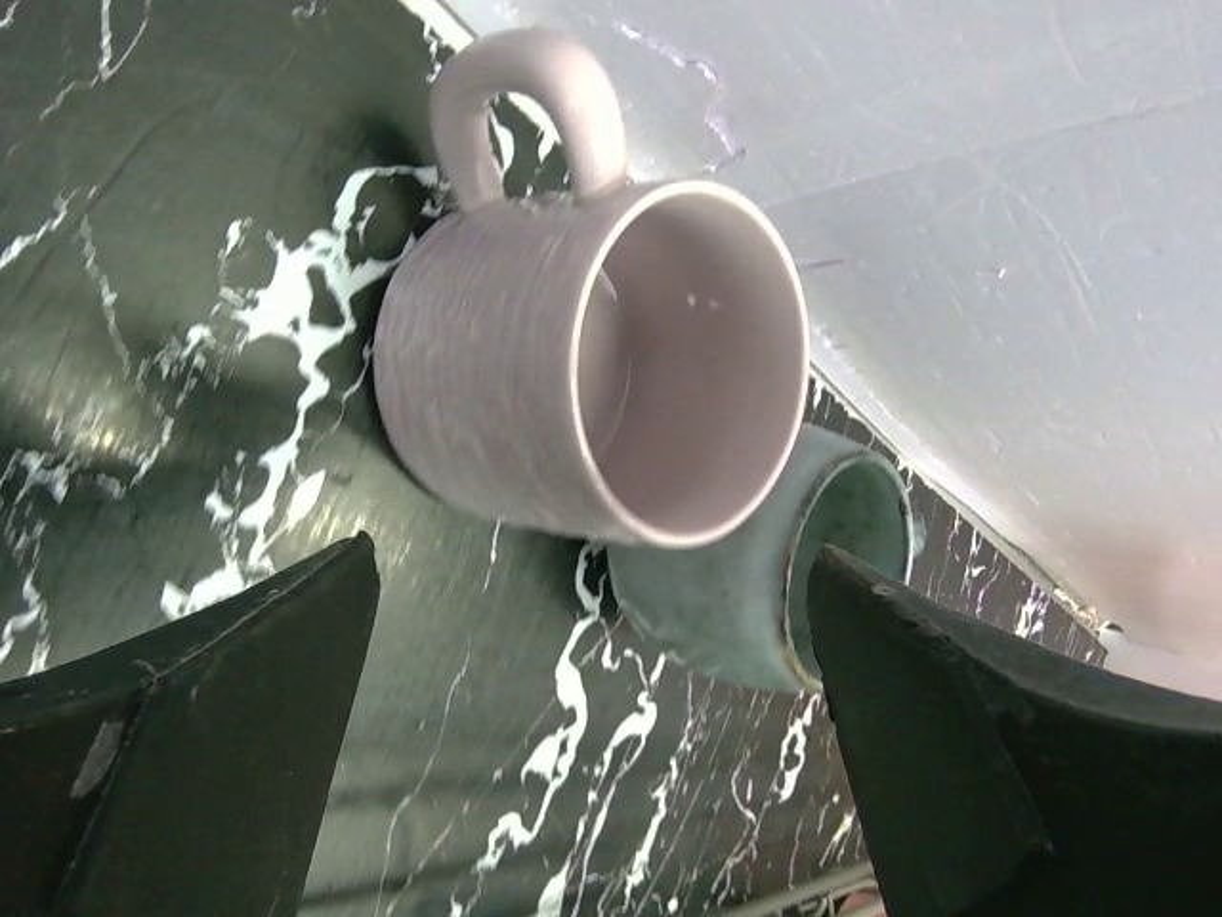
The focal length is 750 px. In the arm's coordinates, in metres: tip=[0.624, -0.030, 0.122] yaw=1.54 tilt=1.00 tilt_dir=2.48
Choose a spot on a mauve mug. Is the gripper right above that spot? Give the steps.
Mauve mug: at (592, 354)
Where the gripper would land: (367, 496)
Gap right in the image ≈ 0.084 m
Gap up in the image ≈ 0.044 m
Image right, in the arm's axes = (cos(yaw), sin(yaw)) = (cos(1.54), sin(1.54)) = (0.031, 1.000)
Image up, in the arm's axes = (-sin(yaw), cos(yaw)) = (-1.000, 0.031)
Move = gap right · image right + gap up · image up = 0.084 · (0.031, 1.000) + 0.044 · (-1.000, 0.031) = (-0.041, 0.085) m
Target = tip + move = (0.624, -0.030) + (-0.041, 0.085) = (0.583, 0.055) m
Length of the move = √((-0.041)² + 0.085²) = 0.094 m
Lined up (within 0.02 m)? 0.094 ≥ 0.02, so no
